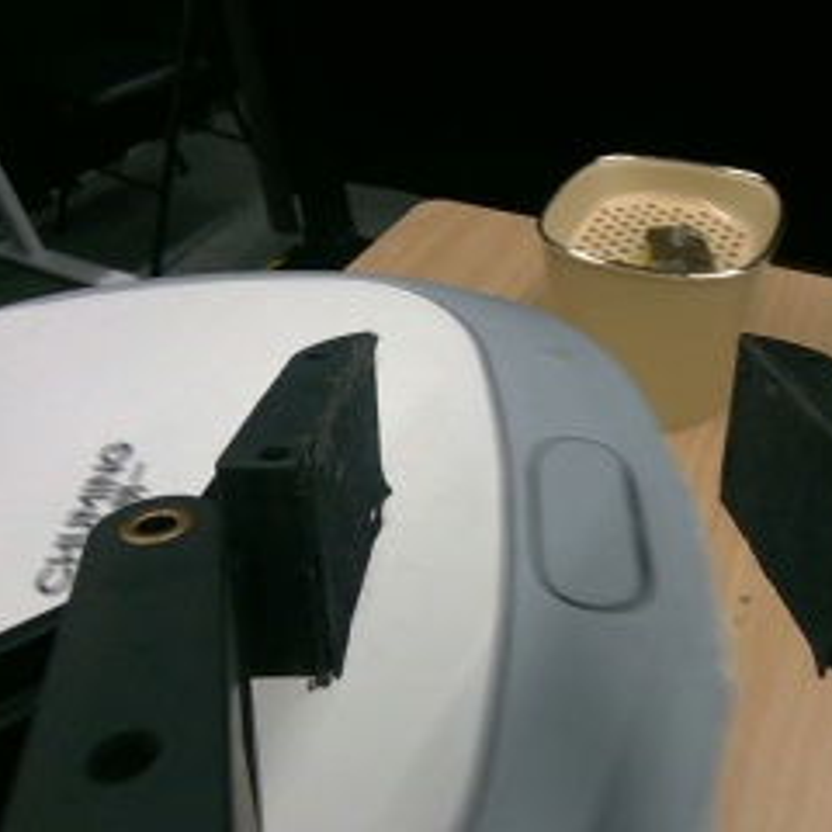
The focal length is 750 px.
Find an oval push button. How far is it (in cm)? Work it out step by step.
Position in the image: (594, 521)
Edges: (535, 523), (639, 523)
Apparent size = 639 − 535 = 104 px
Actual size ≈ 2.0 cm
Distance = focal length × actual size ÷ apparent size = 750 × 2.0 ÷ 104 = 14.4 cm
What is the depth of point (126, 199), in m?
2.22
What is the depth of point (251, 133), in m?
1.51
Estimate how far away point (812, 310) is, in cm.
59.7
